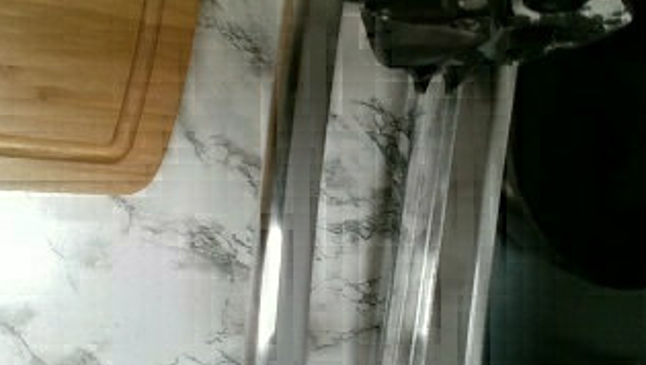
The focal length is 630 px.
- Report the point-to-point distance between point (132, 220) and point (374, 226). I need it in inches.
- 5.4 inches
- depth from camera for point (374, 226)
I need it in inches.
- 14.6 inches
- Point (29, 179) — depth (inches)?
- 11.1 inches
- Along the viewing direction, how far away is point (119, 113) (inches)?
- 11.7 inches
